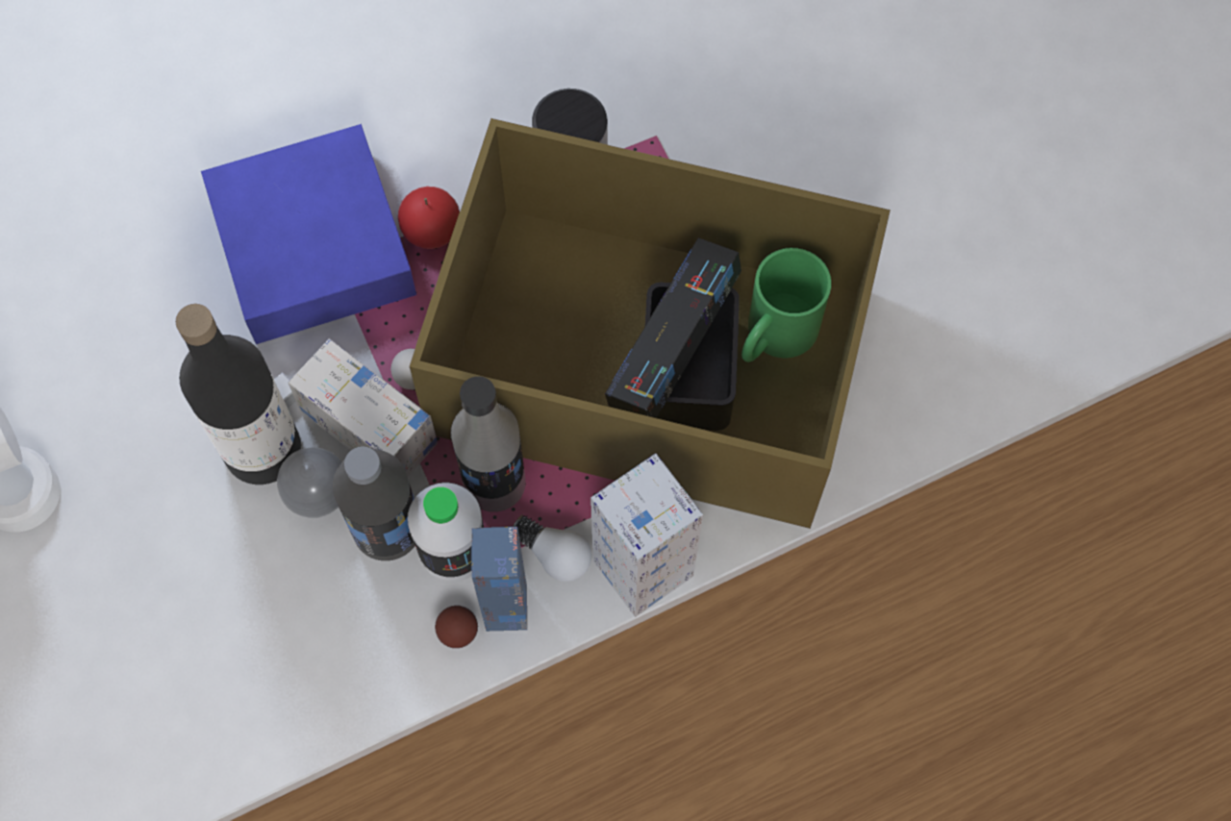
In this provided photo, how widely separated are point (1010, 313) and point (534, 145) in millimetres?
506

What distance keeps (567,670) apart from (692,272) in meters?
0.90

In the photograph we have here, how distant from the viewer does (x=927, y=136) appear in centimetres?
184.3

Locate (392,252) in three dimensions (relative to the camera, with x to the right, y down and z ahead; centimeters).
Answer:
(-21.7, -15.4, 172.5)

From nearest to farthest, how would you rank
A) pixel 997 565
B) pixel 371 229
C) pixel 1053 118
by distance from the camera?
1. pixel 371 229
2. pixel 1053 118
3. pixel 997 565

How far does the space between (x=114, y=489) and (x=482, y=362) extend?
1.224ft

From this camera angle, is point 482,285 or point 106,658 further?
point 482,285

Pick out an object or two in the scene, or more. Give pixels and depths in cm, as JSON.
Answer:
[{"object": "bottle", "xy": [444, 530], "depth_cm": 156.4}, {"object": "ball", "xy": [456, 627], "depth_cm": 161.1}]

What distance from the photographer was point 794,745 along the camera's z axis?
7.798 ft

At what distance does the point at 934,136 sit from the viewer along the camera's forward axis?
184.3 centimetres

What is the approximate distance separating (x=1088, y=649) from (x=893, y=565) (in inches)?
11.23

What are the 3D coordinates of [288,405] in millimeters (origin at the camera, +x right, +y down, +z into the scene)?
(-319, -5, 1725)

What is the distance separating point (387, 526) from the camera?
158.2 cm

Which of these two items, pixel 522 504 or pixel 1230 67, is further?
pixel 1230 67

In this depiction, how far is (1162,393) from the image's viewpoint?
2563 millimetres

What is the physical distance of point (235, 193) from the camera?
1748mm

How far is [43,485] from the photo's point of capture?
166.4cm

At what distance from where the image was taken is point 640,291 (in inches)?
69.74
